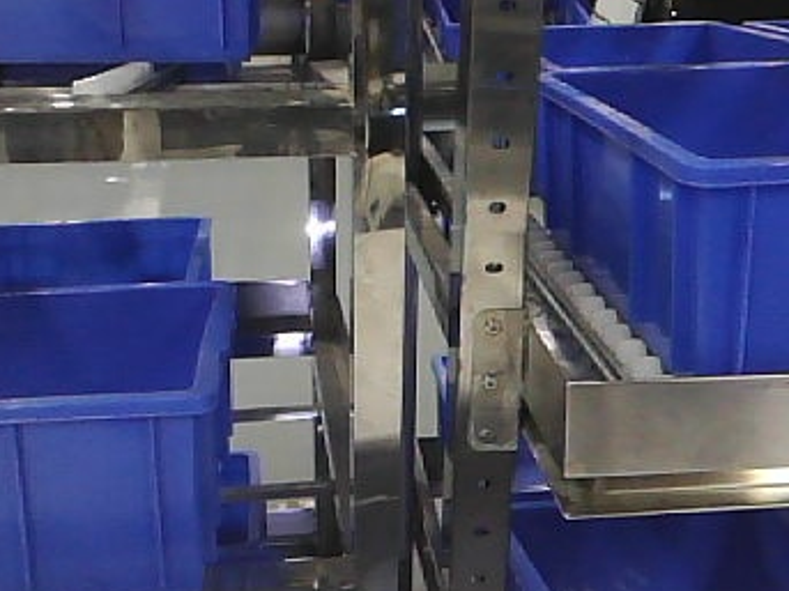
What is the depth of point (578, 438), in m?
0.758
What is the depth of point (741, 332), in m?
0.765
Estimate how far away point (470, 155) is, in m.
0.808
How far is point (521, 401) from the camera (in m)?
0.896
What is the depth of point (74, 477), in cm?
85.7
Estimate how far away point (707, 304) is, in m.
0.758
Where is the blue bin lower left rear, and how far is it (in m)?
(60, 254), 1.565 m
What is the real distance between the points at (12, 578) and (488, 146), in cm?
49.4
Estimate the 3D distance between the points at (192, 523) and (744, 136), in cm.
69.7
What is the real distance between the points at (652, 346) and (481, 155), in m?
0.198
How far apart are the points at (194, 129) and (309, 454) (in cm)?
148.4
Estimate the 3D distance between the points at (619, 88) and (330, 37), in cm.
43.6
